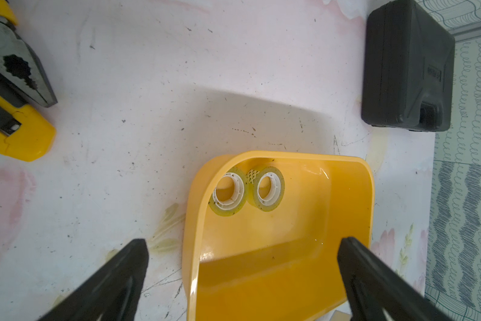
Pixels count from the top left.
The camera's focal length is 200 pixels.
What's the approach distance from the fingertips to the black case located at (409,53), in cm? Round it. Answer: Looks like 27 cm.
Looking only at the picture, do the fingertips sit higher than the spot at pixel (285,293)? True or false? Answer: True.
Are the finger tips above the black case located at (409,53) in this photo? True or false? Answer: False.
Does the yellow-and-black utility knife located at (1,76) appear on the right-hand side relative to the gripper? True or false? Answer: False.
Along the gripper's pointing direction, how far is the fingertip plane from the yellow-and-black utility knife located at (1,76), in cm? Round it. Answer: Something like 7 cm.
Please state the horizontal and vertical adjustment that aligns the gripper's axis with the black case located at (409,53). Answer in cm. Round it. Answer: Shift 26 cm to the right and 5 cm up.
